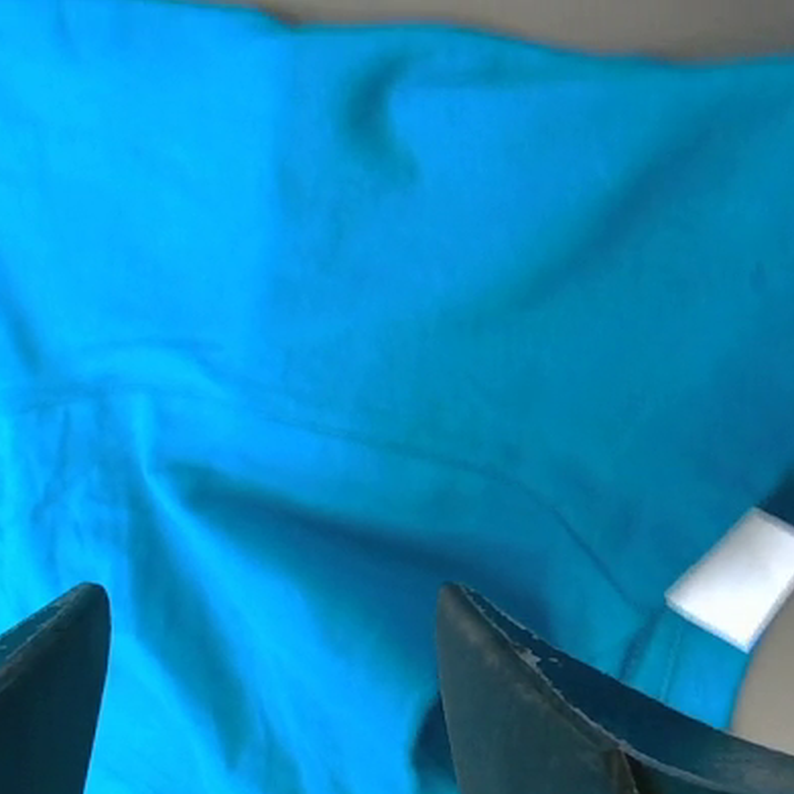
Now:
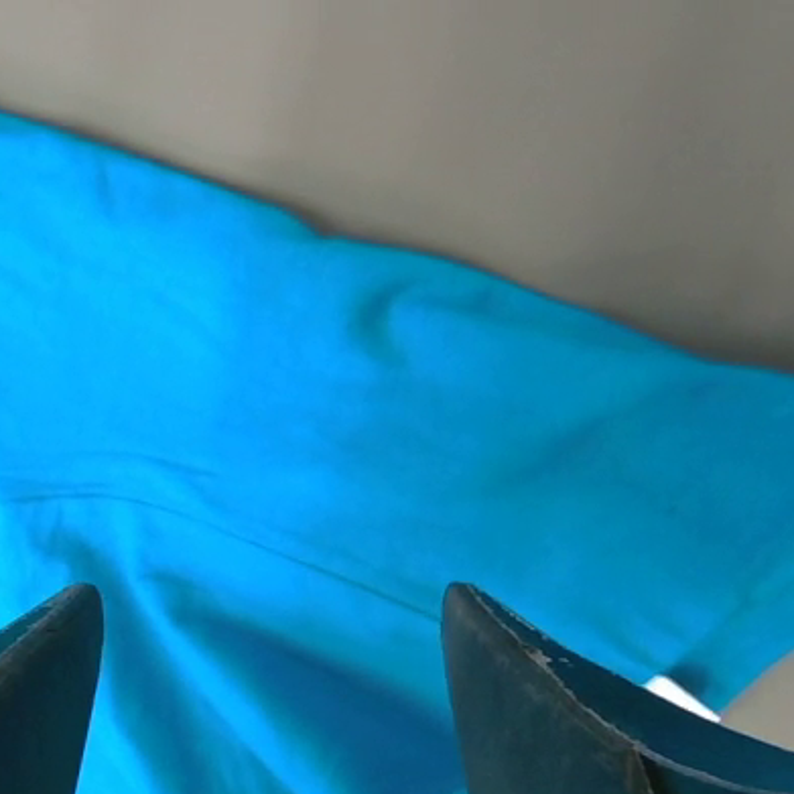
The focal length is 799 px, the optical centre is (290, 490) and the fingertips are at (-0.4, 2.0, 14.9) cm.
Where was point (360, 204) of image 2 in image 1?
out of view
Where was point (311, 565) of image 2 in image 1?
[334, 432]
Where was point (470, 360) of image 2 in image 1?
[484, 142]
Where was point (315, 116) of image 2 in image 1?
out of view
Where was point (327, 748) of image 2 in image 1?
[365, 638]
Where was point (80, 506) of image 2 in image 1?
[92, 407]
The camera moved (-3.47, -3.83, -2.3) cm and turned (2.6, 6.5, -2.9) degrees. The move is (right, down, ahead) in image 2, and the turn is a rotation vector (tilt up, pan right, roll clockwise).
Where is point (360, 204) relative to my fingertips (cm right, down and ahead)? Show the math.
Match in image 1: out of view, so can't triangulate
Depth: about 19.9 cm
Right of the camera = (x - centre x) * depth / focal length = (360 - 290) * 19.9 / 799 = 1.7 cm
Down from the camera = (y - centre y) * depth / focal length = (204 - 490) * 19.9 / 799 = -7.1 cm
From the fingertips = (right, down, depth) - fingertips = (1.7, -7.1, 19.9) - (-0.4, 2.0, 14.9) = (2.1, -9.1, 5.0) cm
Is that point where the fingertips would close? no
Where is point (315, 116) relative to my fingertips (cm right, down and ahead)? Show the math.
Match in image 1: out of view, so can't triangulate
Depth: about 19.9 cm
Right of the camera = (x - centre x) * depth / focal length = (315 - 290) * 19.9 / 799 = 0.6 cm
Down from the camera = (y - centre y) * depth / focal length = (116 - 490) * 19.9 / 799 = -9.3 cm
From the fingertips = (right, down, depth) - fingertips = (0.6, -9.3, 19.9) - (-0.4, 2.0, 14.9) = (1.0, -11.3, 5.0) cm
Is that point where the fingertips would close? no
